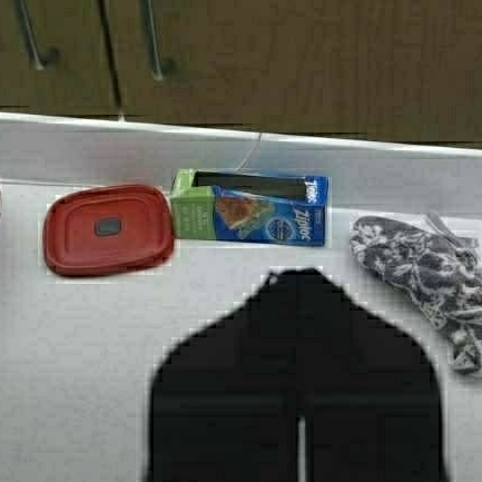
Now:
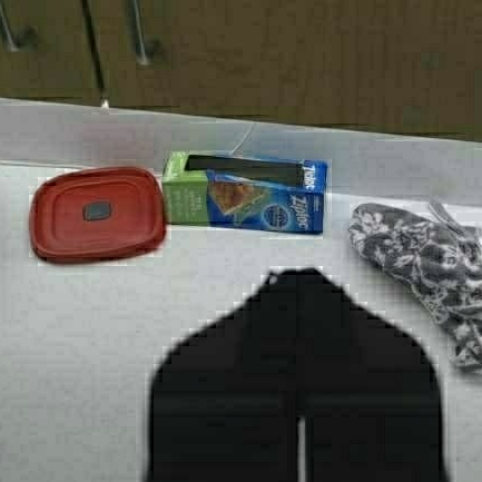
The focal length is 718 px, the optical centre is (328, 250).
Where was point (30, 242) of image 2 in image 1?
[44, 257]
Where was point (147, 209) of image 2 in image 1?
[156, 225]
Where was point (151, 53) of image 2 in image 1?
[166, 71]
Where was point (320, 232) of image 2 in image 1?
[321, 244]
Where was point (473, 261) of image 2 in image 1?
[470, 269]
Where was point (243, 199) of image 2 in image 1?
[248, 214]
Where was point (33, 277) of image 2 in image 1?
[47, 290]
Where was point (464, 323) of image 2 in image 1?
[461, 328]
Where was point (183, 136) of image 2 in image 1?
[190, 154]
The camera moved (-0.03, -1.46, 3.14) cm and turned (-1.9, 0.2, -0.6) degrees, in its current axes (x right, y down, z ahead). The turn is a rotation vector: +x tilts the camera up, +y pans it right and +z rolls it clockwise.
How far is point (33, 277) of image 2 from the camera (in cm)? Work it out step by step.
Match in image 1: (47, 290)
Lens distortion: small
Corrected for the turn = (47, 290) rotated by (1.9, -0.2, 0.6) degrees = (44, 263)
Parallax in y = 263 − 277 = -14 px
Pixels from centre = 263 − 250 = 13 px
Depth = (focal length × move down − pixels from centre × move ahead) ÷ parallax = (718 × (-1.46) − 13 × 3.14) ÷ (-14) = (-1048.28 − 40.82) ÷ (-14) = -1089.1 ÷ (-14) = 77.8 cm
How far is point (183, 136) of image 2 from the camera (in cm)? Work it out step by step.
Match in image 1: (190, 154)
Lens distortion: small
Corrected for the turn = (190, 154) rotated by (1.9, -0.2, 0.6) degrees = (188, 128)
Parallax in y = 128 − 136 = -8 px, too small to triangulate
Estimated depth ≈ 82.9 cm
